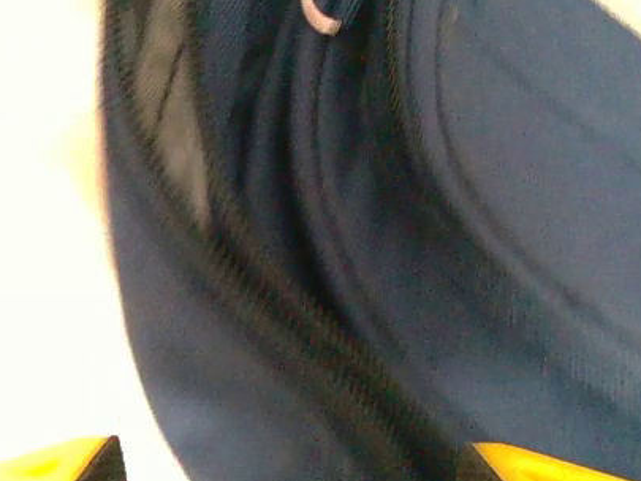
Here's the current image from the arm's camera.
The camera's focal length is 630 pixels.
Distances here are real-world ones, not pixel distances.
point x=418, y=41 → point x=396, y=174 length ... 2.1cm
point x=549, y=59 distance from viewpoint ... 10.6cm
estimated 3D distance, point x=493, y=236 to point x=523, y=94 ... 2.4cm
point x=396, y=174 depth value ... 10.5cm
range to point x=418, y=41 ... 9.9cm
